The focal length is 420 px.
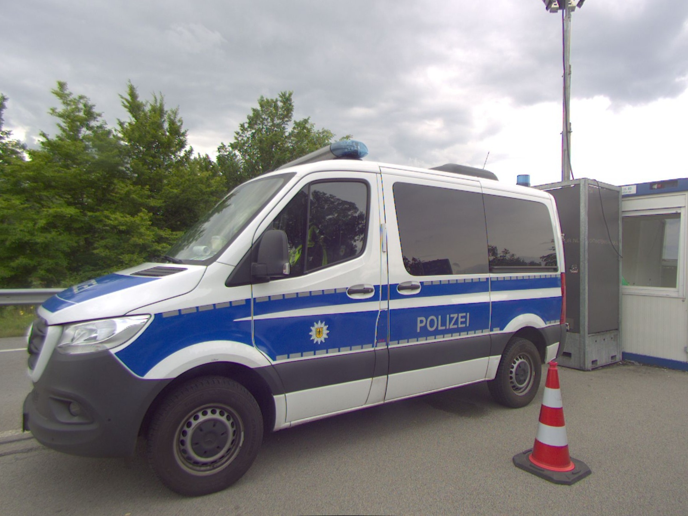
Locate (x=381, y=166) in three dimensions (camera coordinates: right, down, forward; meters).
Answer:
(0.31, -0.74, 3.56)

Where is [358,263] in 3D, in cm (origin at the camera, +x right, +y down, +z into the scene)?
(11, 4, 330)

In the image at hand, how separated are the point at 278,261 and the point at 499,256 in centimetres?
237

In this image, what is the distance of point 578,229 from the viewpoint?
6.10 m

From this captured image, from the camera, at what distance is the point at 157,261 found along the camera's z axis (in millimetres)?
2925

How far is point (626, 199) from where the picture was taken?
6.86 metres

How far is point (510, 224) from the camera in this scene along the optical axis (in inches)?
189

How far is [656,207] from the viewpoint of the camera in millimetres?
6500

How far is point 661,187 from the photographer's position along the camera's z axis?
6405mm

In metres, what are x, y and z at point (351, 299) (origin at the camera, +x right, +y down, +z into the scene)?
(0.06, 0.31, 3.27)

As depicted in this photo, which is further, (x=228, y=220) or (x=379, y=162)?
(x=228, y=220)

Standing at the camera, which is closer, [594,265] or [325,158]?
[325,158]

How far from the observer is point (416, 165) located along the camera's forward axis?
3.78 meters

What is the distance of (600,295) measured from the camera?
21.1 feet

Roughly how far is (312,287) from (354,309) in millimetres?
387

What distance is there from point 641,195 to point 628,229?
14.3 feet

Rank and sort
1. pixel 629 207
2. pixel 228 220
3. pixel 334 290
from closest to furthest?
pixel 334 290, pixel 228 220, pixel 629 207

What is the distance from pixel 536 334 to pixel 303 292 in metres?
3.05

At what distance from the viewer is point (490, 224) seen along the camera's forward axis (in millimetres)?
4172

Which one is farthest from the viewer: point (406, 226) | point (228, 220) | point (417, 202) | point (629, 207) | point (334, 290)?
point (629, 207)

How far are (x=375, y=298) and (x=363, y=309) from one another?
153 mm

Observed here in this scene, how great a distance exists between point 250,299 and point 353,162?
138 centimetres

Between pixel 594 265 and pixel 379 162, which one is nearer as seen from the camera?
pixel 379 162
